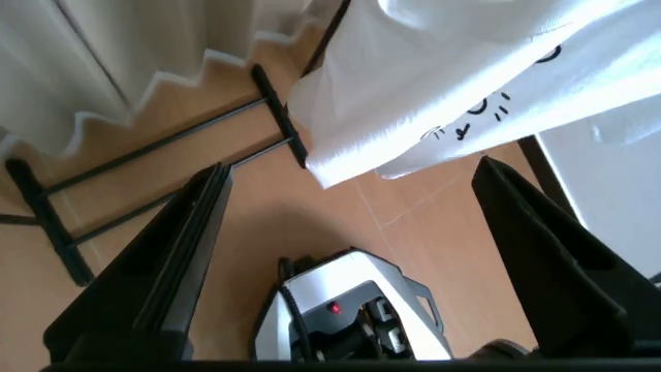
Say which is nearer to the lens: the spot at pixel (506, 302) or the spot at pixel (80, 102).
the spot at pixel (80, 102)
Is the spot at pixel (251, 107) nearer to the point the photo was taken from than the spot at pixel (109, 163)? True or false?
false
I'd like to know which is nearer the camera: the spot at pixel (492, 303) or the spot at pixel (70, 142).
the spot at pixel (70, 142)
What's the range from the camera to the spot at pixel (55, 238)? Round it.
about 94 centimeters
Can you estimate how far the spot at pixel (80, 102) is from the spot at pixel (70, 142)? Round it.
about 18 centimeters
